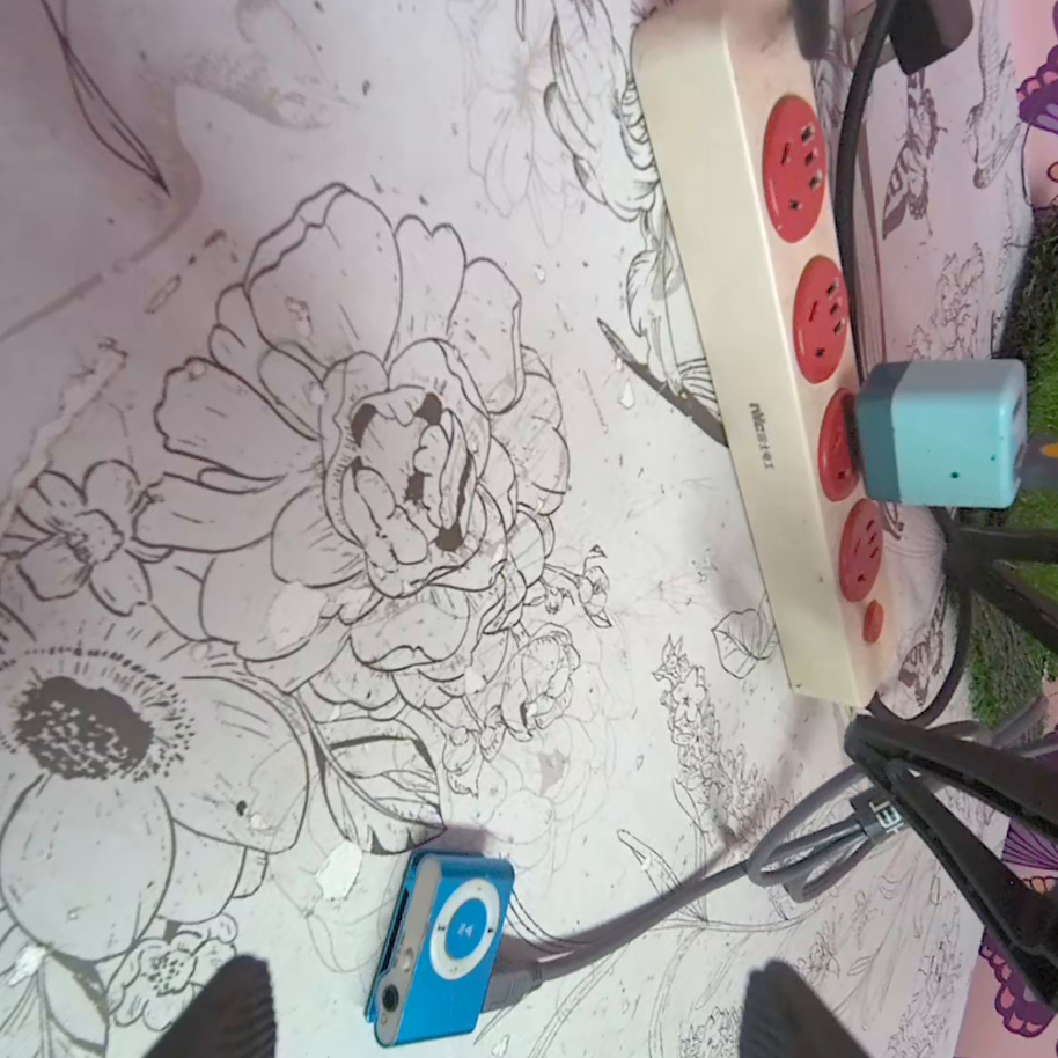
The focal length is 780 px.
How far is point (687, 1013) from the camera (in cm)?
30.1
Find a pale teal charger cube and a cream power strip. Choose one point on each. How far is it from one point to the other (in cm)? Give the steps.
Pale teal charger cube: at (941, 424), depth ≈ 24.4 cm
Cream power strip: at (726, 81), depth ≈ 19.9 cm
Offset in the image plane ≈ 10.9 cm
Depth offset = 24.4 − 19.9 = 4.5 cm
Distance = √(offset in the image plane² + depth offset²) = √(10.9² + 4.5²) = 11.8 cm
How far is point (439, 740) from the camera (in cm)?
19.2
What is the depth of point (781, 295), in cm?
23.2
